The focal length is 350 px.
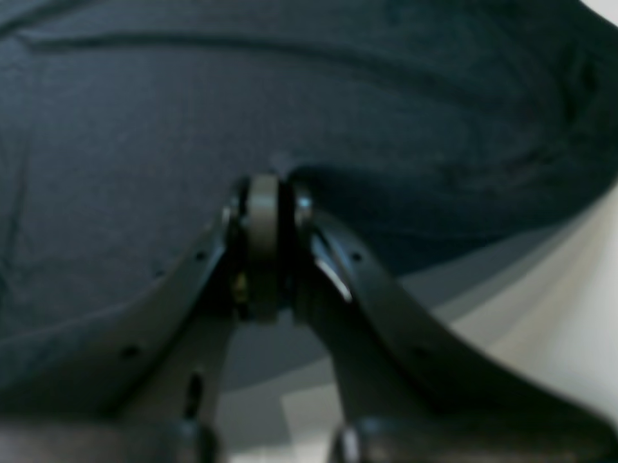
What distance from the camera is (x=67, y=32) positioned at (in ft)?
1.062

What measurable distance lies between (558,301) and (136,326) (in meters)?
0.187

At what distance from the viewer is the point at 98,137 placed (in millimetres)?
267

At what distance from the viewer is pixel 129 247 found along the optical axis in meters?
0.226

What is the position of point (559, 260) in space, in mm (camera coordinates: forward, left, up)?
(181, -121, -14)

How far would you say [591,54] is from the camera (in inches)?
8.52

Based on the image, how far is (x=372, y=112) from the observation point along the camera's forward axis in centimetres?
23.3

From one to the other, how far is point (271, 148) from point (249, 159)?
0.054 ft

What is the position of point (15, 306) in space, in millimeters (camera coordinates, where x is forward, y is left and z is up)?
(223, 200, -51)

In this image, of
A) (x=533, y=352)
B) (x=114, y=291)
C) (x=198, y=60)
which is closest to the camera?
(x=533, y=352)

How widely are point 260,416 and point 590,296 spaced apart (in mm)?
166

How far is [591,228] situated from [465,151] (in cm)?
7.1

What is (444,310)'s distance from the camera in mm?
169

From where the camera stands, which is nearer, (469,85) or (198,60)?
(469,85)

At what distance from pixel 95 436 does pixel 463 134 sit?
22.6 cm

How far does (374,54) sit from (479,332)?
18.9 cm

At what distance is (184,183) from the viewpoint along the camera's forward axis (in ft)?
0.777

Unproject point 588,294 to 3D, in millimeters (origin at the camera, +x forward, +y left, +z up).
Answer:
(174, -129, -30)

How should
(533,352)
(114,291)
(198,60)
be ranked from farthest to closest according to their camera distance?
(198,60) → (114,291) → (533,352)

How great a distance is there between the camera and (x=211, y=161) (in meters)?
0.240

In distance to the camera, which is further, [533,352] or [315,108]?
[315,108]

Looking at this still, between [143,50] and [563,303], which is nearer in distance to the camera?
[563,303]

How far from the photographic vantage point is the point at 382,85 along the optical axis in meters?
0.239
